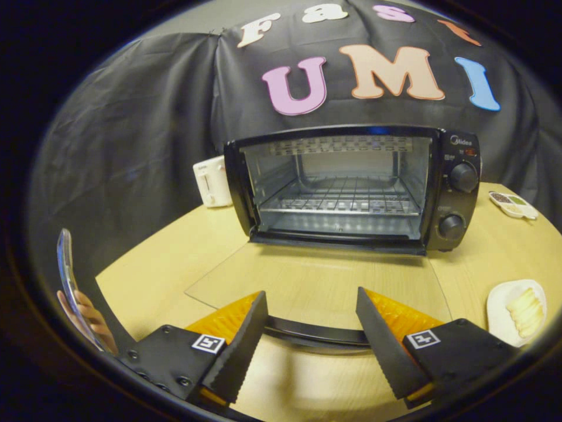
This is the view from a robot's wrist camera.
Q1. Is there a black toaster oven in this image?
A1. Yes.

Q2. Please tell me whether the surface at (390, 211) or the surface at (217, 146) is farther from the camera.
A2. The surface at (217, 146).

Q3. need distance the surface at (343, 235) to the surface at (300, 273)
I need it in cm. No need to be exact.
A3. Roughly 9 cm.

